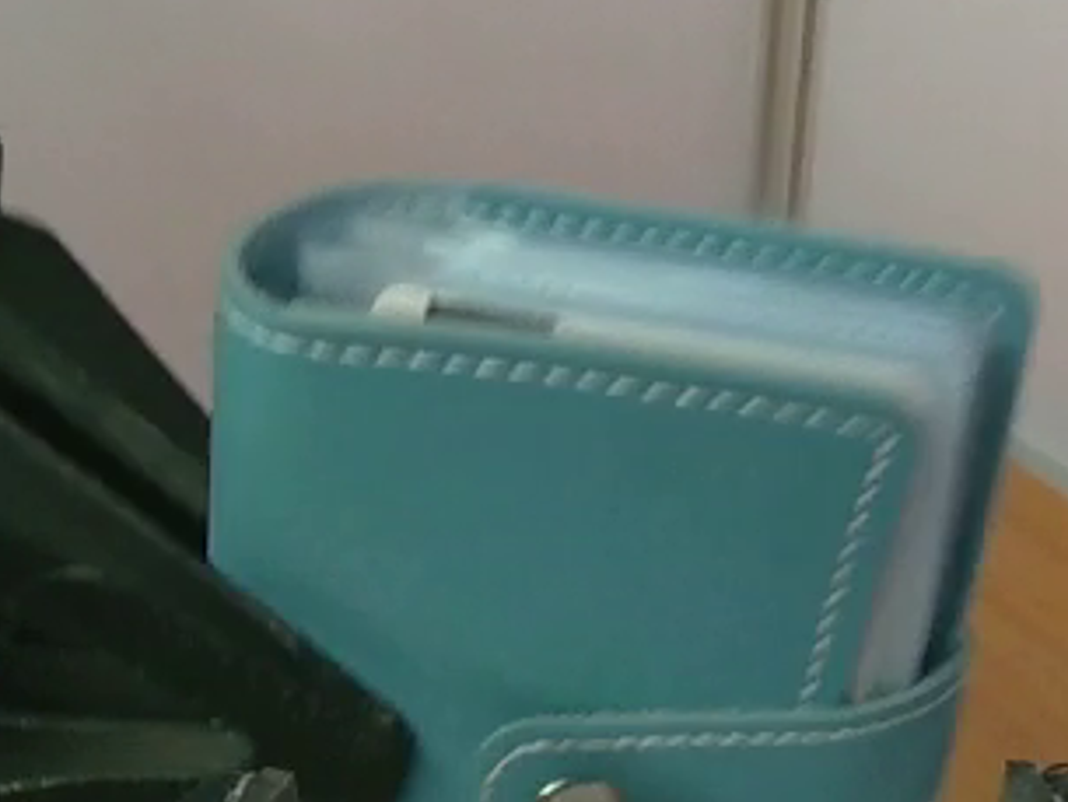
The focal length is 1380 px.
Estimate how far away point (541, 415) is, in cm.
12.5
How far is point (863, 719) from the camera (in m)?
0.136
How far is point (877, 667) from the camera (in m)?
0.136
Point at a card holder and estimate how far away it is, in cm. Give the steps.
Position in the image: (597, 558)
Edge pixels: (299, 625), (951, 740)
Apparent span = sqrt((951 - 299)**2 + (740 - 625)**2) = 662 px
Actual span ~ 6.9 cm
Distance from the camera = focal length * actual span / apparent span = 1380 * 6.9 / 662 = 14.4 cm
